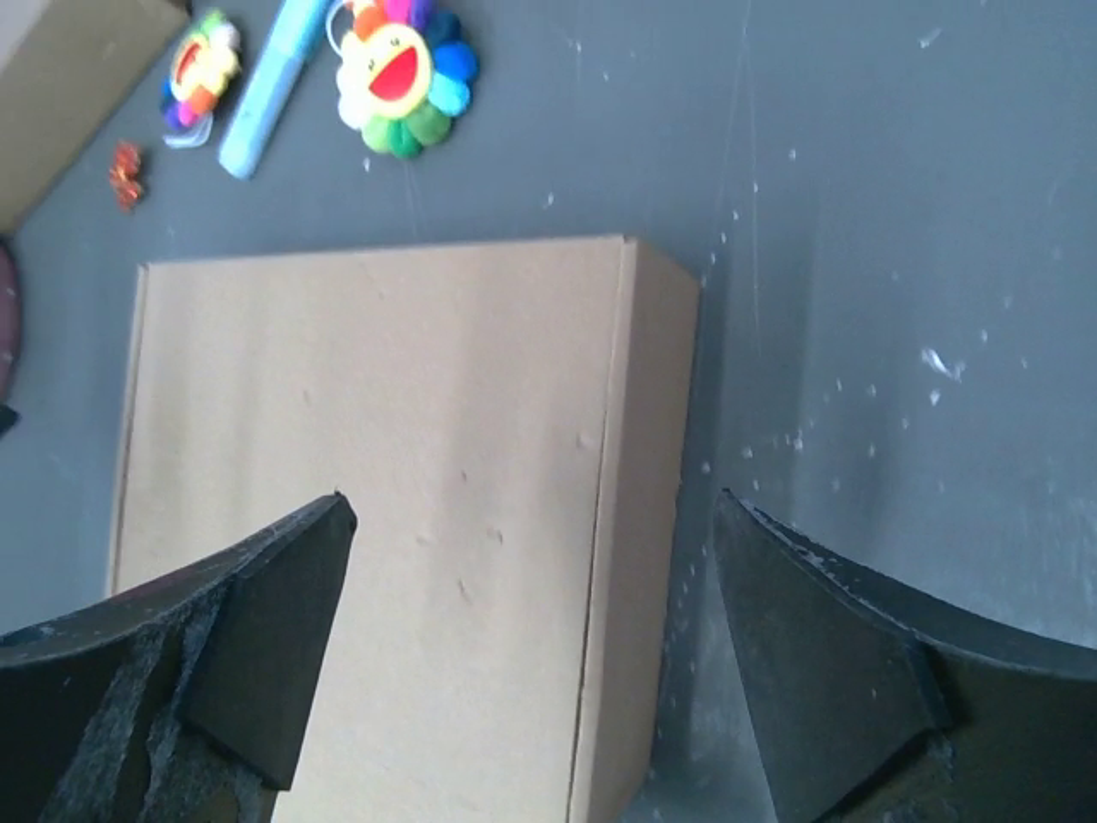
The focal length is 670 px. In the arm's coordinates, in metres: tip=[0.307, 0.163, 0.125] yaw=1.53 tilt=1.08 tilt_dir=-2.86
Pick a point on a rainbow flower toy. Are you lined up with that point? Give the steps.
Rainbow flower toy: at (408, 67)
Spot straight below the gripper: (638, 506)
Offset right in the picture ≈ -0.117 m
Offset up in the picture ≈ 0.193 m
Picture right, in the arm's axes = (cos(yaw), sin(yaw)) = (cos(1.53), sin(1.53)) = (0.041, 0.999)
Picture up, in the arm's axes = (-sin(yaw), cos(yaw)) = (-0.999, 0.041)
Move = offset right × picture right + offset up × picture up = -0.117 × (0.041, 0.999) + 0.193 × (-0.999, 0.041) = (-0.198, -0.109) m
Goal = tip + move = (0.307, 0.163) + (-0.198, -0.109) = (0.109, 0.054) m
Distance to move = √((-0.198)² + (-0.109)²) = 0.226 m
Lined up (within 0.02 m)? 0.226 ≥ 0.02, so no
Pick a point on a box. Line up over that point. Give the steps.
Box: at (489, 395)
Spot straight below the gripper: (638, 506)
Offset right in the picture ≈ -0.045 m
Offset up in the picture ≈ 0.035 m
Picture right, in the arm's axes = (cos(yaw), sin(yaw)) = (cos(1.53), sin(1.53)) = (0.041, 0.999)
Picture up, in the arm's axes = (-sin(yaw), cos(yaw)) = (-0.999, 0.041)
Move = offset right × picture right + offset up × picture up = -0.045 × (0.041, 0.999) + 0.035 × (-0.999, 0.041) = (-0.037, -0.044) m
Goal = tip + move = (0.307, 0.163) + (-0.037, -0.044) = (0.270, 0.119) m
Distance to move = √((-0.037)² + (-0.044)²) = 0.057 m
Lined up already (within 0.02 m)? 0.057 ≥ 0.02, so no
